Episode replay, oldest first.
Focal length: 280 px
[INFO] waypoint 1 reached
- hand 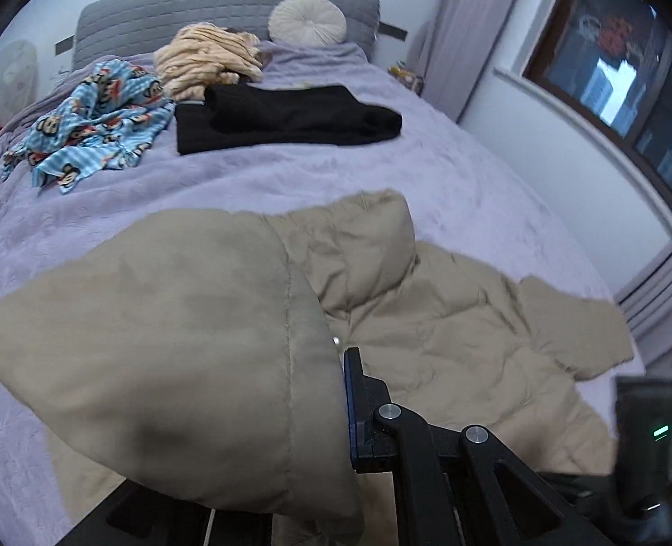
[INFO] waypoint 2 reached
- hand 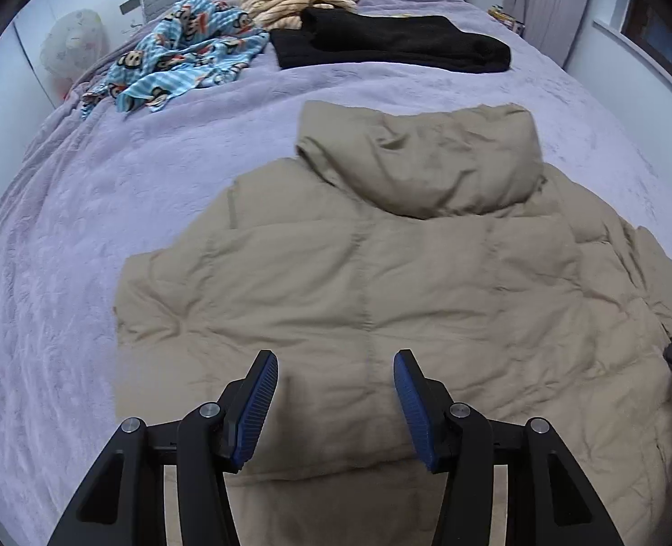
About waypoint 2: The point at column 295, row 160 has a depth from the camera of 21.6 centimetres.
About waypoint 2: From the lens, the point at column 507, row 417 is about 14.2 centimetres away.
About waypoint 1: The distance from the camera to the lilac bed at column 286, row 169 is 42.1 centimetres.
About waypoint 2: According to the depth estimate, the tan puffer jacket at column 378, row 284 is 16.6 centimetres from the camera.
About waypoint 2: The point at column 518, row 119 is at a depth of 19.9 centimetres.
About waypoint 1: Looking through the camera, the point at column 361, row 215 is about 31.1 centimetres away.
